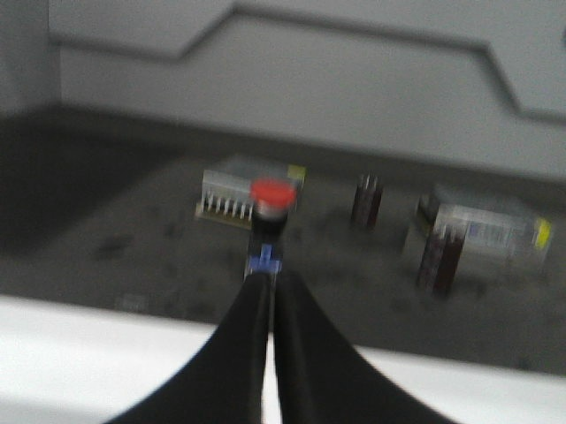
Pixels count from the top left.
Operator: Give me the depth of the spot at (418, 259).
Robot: Around 18.0 inches.
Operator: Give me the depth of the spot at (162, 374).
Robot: Around 8.0 inches.
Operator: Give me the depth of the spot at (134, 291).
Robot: Around 12.9 inches.
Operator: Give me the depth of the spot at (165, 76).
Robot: Around 37.6 inches.
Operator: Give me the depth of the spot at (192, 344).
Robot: Around 8.8 inches.
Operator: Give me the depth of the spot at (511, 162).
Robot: Around 39.3 inches.
